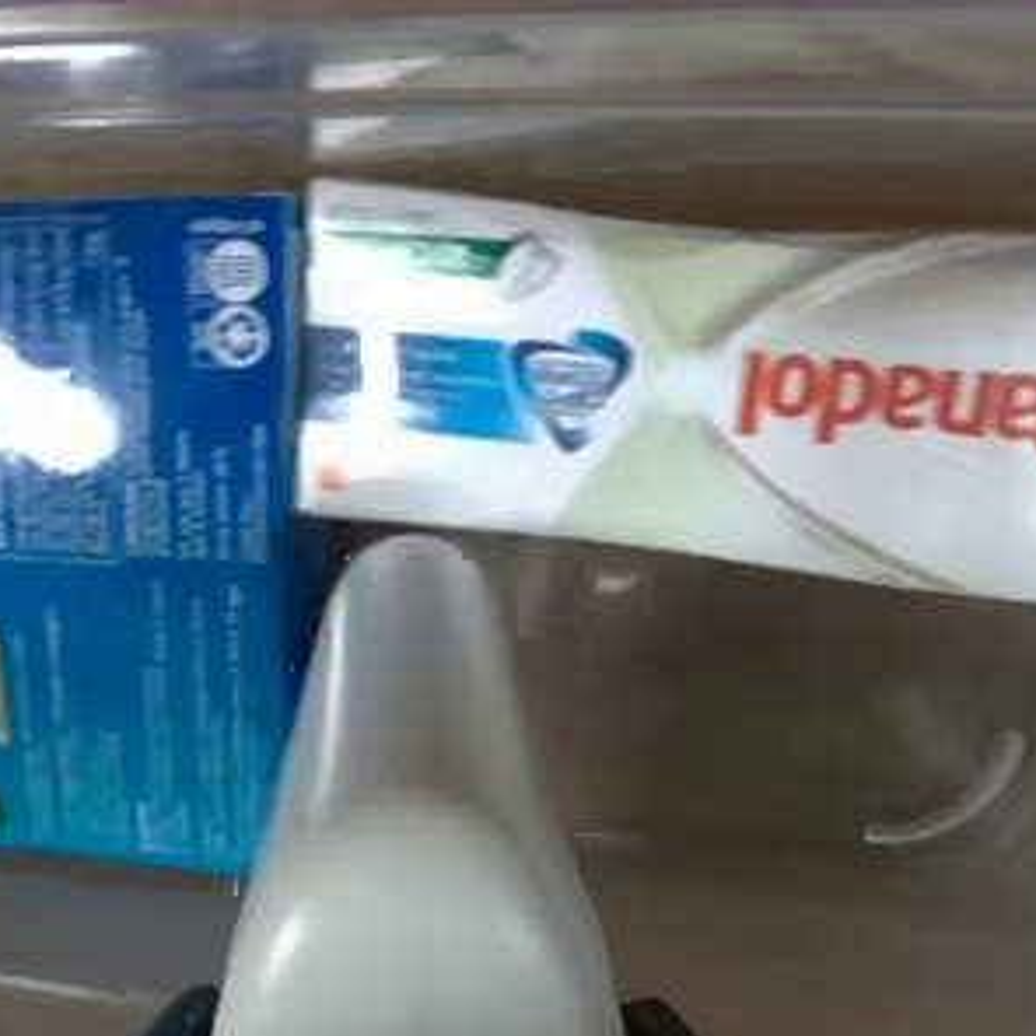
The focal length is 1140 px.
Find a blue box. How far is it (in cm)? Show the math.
Pixel: (61, 334)
Edges: (58, 205), (88, 855)
Size in pixels = √((88 - 58)² + (855 - 205)²) = 651 px
Actual size ≈ 10.7 cm
Distance = focal length · actual size / size in pixels = 1140 · 10.7 / 651 = 18.7 cm
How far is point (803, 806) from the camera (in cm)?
20.6
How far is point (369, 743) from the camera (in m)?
0.09
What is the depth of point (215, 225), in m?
0.17
